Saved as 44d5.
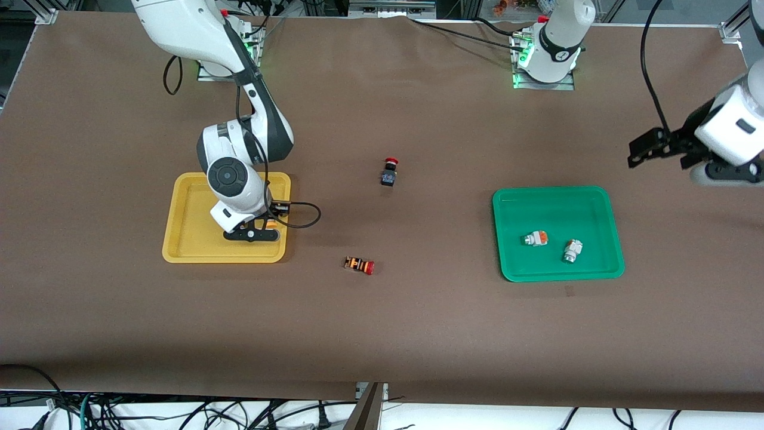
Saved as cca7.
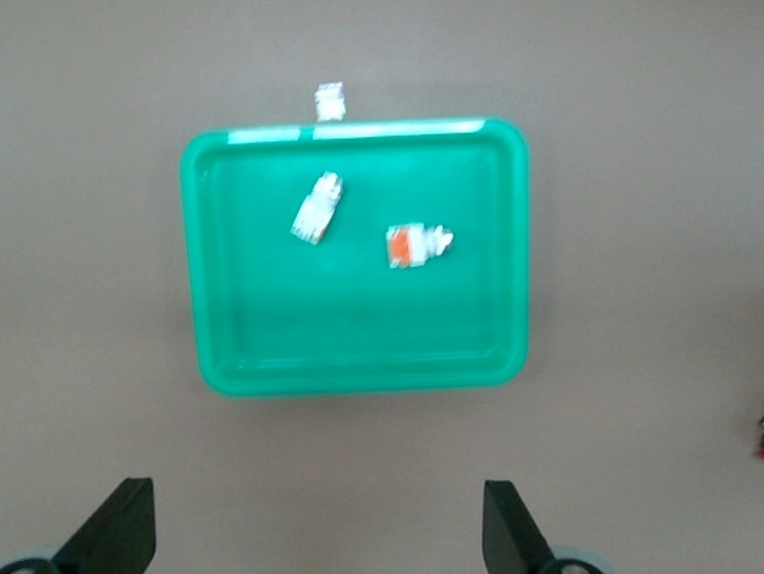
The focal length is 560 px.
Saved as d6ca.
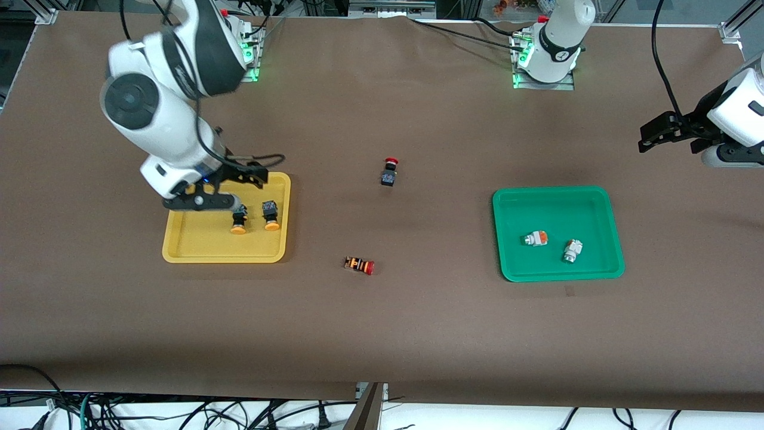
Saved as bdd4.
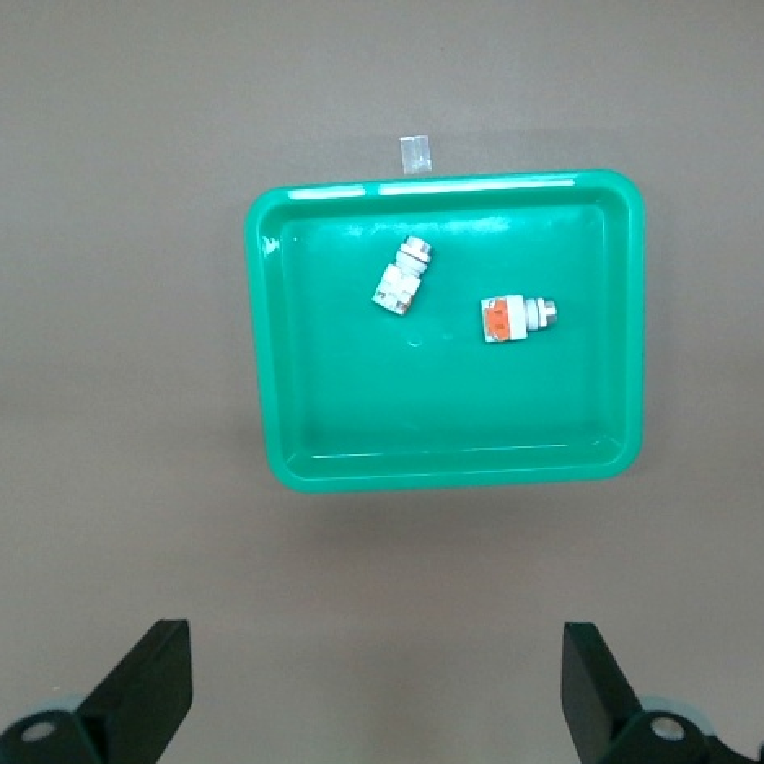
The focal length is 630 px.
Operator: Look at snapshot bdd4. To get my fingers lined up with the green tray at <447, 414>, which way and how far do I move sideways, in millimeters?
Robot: Approximately 35 mm to the right.
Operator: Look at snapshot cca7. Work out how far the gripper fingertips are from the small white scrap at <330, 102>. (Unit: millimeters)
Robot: Approximately 442 mm.
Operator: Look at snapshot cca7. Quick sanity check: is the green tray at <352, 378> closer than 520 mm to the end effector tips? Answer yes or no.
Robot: yes
